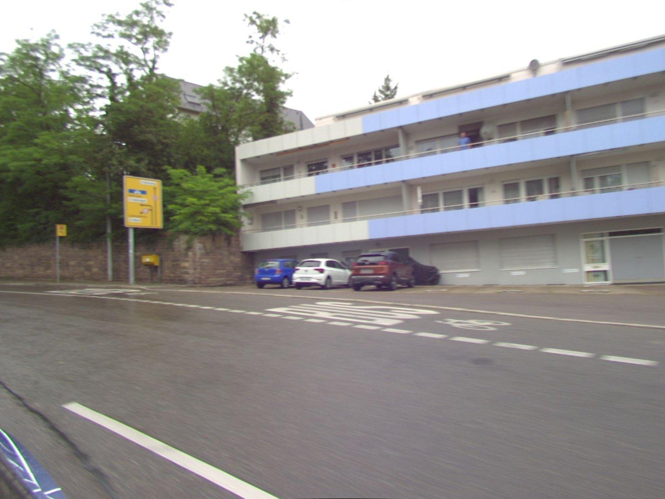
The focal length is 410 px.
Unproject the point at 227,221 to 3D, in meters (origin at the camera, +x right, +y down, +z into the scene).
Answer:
(-6.03, -1.55, 24.10)

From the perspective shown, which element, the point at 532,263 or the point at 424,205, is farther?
the point at 424,205

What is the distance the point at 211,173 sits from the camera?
2434 cm

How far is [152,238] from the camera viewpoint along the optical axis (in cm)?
2338

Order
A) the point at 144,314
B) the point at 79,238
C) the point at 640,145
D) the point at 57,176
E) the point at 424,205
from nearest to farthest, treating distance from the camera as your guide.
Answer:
the point at 144,314
the point at 640,145
the point at 424,205
the point at 57,176
the point at 79,238

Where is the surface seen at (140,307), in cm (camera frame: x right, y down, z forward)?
(-533, 158, 1174)

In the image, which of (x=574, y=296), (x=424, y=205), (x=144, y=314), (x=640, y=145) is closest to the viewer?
(x=144, y=314)

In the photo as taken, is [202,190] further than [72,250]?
No

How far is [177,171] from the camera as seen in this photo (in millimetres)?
22979

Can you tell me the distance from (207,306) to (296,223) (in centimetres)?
1391

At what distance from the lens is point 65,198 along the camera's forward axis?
25.8 meters

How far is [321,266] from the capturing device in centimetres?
1908

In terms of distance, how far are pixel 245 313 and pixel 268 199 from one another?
601 inches

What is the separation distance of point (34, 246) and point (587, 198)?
32.7 metres

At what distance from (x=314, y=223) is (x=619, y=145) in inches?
577

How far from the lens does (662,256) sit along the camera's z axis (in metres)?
17.1

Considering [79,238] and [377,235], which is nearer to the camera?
[377,235]

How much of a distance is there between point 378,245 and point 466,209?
5426 mm

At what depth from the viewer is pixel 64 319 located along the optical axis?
1003 centimetres

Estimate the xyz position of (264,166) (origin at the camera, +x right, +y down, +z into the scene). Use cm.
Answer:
(-431, -516, 2680)

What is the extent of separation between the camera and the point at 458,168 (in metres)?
19.6

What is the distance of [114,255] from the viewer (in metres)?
24.8

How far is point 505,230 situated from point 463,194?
2.77 metres
